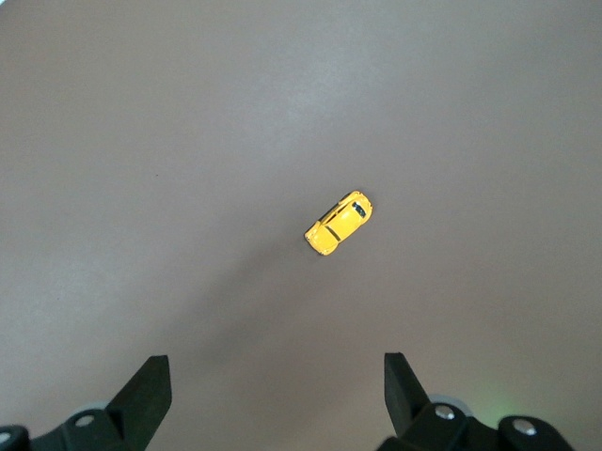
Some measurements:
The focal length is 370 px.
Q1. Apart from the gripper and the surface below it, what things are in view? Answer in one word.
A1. Car

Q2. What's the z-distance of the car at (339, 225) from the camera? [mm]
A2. 520

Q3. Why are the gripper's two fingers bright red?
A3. The gripper's fingers are actually black, not red.

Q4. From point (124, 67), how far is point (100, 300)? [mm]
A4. 347

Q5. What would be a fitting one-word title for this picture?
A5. Car

